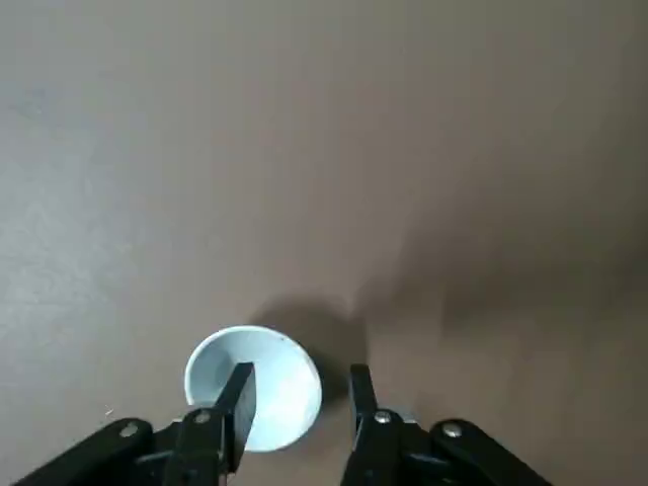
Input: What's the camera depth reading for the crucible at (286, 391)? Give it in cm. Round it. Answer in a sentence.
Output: I'd say 19 cm.
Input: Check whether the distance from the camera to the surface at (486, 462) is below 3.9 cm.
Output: nope
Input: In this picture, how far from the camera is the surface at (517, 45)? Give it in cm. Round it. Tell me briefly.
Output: Somewhere near 16 cm.
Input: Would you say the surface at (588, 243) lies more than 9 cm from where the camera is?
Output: yep
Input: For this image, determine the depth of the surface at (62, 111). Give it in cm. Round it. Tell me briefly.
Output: Roughly 18 cm.
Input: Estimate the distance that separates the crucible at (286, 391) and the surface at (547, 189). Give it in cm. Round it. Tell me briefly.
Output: Looks like 15 cm.
